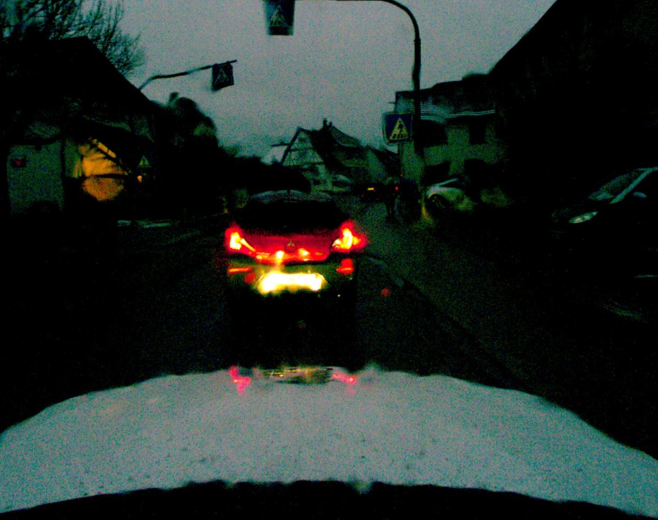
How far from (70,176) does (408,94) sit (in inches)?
1063

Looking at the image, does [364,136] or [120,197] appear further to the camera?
[120,197]

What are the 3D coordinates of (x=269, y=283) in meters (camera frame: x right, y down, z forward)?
(-0.68, 0.27, 5.59)

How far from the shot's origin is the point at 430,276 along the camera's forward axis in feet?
25.6

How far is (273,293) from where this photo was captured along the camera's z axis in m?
5.63

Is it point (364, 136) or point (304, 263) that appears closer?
point (304, 263)

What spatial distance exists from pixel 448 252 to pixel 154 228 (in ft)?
39.9

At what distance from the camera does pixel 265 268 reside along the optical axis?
563 centimetres

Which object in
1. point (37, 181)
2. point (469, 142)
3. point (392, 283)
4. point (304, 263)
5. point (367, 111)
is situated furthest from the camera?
point (469, 142)

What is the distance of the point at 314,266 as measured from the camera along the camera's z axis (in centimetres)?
566

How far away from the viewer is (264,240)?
564 cm

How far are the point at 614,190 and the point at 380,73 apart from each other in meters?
6.16

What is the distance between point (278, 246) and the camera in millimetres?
5627

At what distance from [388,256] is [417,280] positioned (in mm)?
2664

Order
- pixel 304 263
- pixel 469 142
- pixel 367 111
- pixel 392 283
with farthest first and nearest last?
pixel 469 142 → pixel 367 111 → pixel 392 283 → pixel 304 263

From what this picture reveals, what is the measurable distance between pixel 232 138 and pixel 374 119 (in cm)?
1973

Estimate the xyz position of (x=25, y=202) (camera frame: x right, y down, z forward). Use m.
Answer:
(-15.10, -2.72, 23.05)

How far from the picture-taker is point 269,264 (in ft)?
18.4

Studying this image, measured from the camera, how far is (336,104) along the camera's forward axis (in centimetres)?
1194

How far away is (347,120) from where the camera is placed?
1236 centimetres

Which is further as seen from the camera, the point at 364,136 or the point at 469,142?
the point at 469,142

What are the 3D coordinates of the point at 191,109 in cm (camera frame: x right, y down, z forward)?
(-1606, -1720, 5428)

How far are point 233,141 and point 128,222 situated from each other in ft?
38.9
